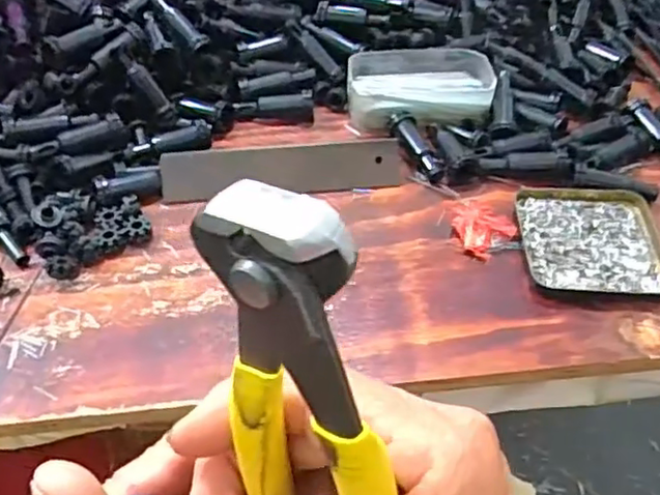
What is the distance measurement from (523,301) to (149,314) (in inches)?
9.50

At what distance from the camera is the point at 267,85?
0.562 meters

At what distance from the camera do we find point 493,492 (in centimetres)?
16.7

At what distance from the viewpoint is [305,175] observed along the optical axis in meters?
0.503

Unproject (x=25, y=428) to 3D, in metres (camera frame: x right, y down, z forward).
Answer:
(-0.170, 0.101, 0.379)

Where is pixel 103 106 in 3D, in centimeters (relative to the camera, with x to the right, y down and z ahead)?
(-17.3, -10.8, 51.6)

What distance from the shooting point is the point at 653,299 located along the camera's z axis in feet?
1.441

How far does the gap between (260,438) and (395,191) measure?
0.349m

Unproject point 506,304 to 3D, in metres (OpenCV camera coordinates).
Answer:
(0.115, 0.038, 0.436)

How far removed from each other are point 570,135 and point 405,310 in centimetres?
21.8

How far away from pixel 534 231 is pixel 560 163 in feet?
0.216

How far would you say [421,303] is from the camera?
1.418ft

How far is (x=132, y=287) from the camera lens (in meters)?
0.442

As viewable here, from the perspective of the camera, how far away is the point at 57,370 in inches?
15.81

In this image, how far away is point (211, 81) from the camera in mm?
555

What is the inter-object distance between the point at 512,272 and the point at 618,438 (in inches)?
30.61

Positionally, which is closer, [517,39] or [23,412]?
[23,412]

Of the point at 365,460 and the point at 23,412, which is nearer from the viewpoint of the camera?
the point at 365,460

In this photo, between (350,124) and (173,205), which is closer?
(173,205)

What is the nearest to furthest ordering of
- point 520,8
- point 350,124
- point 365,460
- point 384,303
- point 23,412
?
point 365,460 → point 23,412 → point 384,303 → point 350,124 → point 520,8

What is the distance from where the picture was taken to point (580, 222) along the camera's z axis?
0.479 meters

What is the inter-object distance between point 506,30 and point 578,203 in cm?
18.9

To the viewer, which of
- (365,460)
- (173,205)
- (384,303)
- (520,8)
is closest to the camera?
(365,460)
